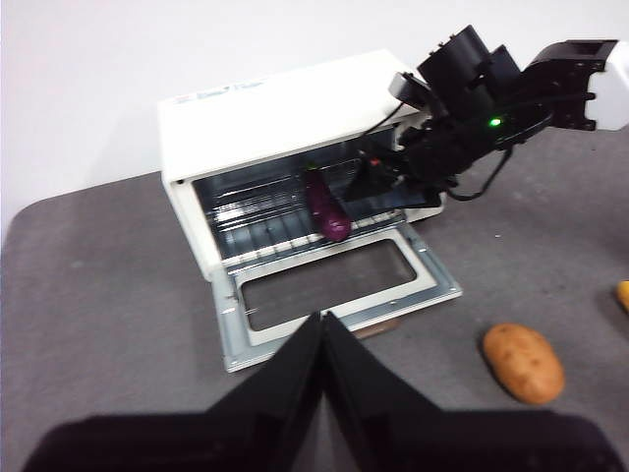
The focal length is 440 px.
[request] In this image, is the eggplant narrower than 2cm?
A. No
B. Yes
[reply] A.
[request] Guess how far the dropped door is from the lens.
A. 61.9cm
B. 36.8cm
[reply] A.
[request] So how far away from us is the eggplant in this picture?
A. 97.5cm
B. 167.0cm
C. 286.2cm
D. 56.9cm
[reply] D.
